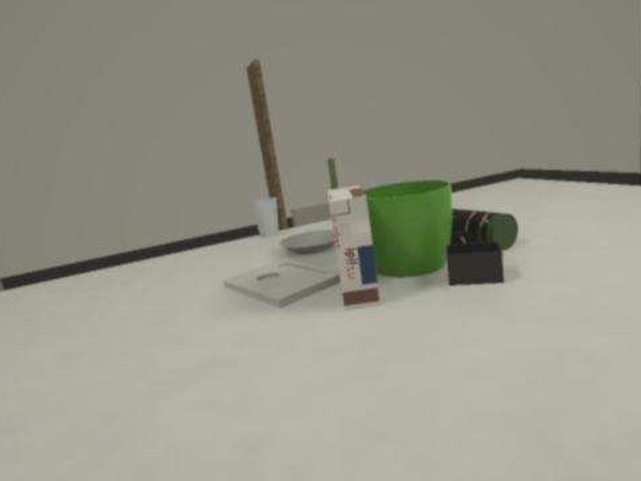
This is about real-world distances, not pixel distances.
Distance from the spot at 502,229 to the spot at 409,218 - 199 mm
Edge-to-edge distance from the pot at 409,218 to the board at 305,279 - 48 mm
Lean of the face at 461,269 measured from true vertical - 0°
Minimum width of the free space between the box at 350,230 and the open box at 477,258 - 107 mm
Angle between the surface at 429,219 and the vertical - 4°
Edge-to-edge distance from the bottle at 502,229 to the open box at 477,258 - 84 mm
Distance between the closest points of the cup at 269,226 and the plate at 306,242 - 138 mm
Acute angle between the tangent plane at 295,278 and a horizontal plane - 3°
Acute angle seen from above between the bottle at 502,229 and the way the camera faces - 28°
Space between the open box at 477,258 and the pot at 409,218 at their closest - 12 mm
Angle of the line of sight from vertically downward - 76°
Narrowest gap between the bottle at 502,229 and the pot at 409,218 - 49 mm
